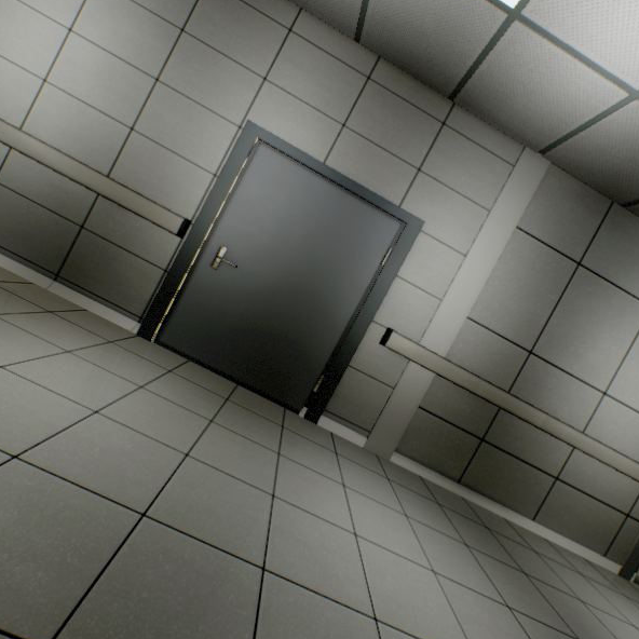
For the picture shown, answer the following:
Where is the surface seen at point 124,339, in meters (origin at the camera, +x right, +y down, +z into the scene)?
(-1.63, 0.17, 2.91)

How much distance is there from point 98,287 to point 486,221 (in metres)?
3.67

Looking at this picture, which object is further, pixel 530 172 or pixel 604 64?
pixel 530 172

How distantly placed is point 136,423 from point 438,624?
5.67 ft

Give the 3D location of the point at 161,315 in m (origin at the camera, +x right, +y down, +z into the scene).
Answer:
(-1.44, -0.03, 3.18)

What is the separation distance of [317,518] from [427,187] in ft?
9.59

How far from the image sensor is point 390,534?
205 centimetres

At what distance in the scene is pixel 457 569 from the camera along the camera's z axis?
2058mm

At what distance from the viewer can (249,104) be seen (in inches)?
124

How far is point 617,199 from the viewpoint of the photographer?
130 inches

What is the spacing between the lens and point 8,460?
1.23 m

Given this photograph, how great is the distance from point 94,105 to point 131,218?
3.34 ft

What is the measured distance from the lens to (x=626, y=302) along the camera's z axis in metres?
3.46

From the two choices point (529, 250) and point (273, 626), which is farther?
point (529, 250)

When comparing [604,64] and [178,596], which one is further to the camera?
[604,64]

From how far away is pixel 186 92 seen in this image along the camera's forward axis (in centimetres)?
311

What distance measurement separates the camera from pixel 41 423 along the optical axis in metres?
1.49

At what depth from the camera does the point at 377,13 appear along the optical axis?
2.76 m

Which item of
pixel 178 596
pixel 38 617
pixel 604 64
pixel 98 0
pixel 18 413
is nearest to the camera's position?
pixel 38 617

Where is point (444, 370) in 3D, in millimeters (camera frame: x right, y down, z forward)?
(1214, 499, 3338)

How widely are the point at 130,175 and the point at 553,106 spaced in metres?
3.60

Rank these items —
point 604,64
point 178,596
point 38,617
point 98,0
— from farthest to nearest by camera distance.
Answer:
point 98,0, point 604,64, point 178,596, point 38,617

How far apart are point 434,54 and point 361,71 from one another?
666 millimetres
